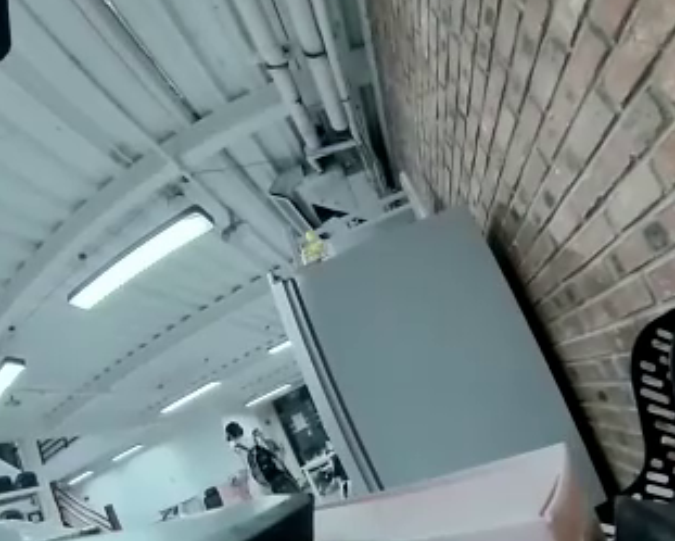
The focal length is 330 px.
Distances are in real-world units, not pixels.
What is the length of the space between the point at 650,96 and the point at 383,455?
790mm

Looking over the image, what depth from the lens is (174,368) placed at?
464.6 centimetres

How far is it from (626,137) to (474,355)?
1.776 feet

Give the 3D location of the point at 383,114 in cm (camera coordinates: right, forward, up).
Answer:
(21.1, 183.0, 87.6)

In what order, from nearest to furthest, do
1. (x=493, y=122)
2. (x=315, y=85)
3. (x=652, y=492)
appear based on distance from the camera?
(x=652, y=492) → (x=493, y=122) → (x=315, y=85)

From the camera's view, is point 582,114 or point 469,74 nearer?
point 582,114

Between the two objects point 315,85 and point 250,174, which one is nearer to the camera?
point 315,85

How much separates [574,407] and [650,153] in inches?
27.16

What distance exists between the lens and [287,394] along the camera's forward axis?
4623 mm

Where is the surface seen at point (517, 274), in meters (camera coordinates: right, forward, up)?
(0.479, 0.803, 0.004)

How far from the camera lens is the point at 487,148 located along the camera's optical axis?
0.714m

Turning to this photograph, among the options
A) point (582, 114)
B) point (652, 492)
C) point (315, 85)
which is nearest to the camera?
point (652, 492)

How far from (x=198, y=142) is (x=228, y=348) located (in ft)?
11.238

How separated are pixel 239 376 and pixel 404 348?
457.8cm

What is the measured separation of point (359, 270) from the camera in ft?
2.717

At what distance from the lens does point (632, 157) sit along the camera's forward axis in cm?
29.1

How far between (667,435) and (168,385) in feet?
19.051

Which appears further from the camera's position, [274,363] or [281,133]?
[274,363]

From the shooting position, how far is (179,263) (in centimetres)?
301.8

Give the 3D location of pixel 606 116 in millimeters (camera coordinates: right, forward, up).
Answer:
(311, 314, 217)

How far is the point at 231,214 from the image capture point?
2.316 meters

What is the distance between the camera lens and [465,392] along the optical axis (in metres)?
0.661

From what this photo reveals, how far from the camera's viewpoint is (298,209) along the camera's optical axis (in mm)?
2414
